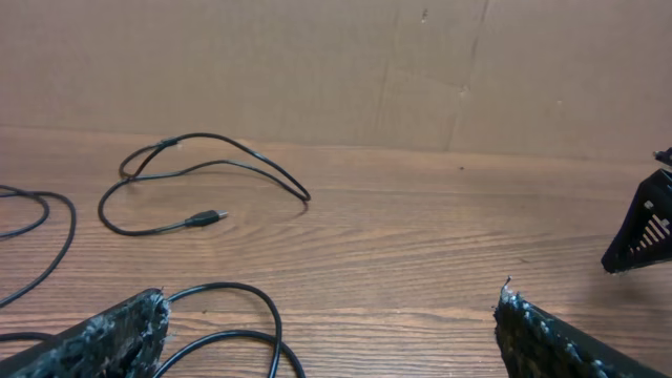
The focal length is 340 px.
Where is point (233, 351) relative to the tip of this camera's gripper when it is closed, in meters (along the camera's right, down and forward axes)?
(-0.078, 0.090, 0.164)

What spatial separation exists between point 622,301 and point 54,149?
754 mm

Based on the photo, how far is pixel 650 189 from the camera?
0.264 metres

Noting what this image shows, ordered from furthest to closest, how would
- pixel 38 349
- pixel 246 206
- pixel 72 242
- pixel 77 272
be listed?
pixel 246 206
pixel 72 242
pixel 77 272
pixel 38 349

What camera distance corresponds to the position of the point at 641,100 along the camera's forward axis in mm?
651

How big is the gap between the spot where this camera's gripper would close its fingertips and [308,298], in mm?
228

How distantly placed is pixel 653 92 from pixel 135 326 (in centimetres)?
89.2

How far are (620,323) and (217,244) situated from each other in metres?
0.407

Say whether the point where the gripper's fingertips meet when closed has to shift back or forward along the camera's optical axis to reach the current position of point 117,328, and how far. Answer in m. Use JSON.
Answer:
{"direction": "back", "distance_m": 0.022}

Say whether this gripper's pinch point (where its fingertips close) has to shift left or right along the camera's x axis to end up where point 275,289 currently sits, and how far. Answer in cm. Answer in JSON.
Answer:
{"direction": "left", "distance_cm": 5.6}

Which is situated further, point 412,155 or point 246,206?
point 412,155

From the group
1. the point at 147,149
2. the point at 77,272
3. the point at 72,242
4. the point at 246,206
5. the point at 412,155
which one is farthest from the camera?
the point at 412,155

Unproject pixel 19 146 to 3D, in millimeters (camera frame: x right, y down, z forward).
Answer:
(-468, -64, 498)

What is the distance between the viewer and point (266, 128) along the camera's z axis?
60.1cm

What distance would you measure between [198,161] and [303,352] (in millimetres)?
355

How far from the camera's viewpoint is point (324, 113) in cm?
59.9

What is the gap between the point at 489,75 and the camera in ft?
1.961

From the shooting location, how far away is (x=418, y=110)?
61.5 centimetres

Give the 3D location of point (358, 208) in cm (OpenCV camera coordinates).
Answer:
(2.9, 2.5, 44.9)

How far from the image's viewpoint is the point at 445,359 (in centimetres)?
27.3

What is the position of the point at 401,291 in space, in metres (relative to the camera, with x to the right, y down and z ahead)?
(0.063, 0.099, 0.331)

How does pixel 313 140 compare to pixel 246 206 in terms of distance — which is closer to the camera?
pixel 246 206

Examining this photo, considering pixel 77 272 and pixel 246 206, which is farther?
pixel 246 206

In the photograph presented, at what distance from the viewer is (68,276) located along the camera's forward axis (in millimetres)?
303

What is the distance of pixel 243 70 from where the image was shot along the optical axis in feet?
1.811

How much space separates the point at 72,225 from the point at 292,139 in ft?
1.148

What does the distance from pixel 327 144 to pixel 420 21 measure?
254mm
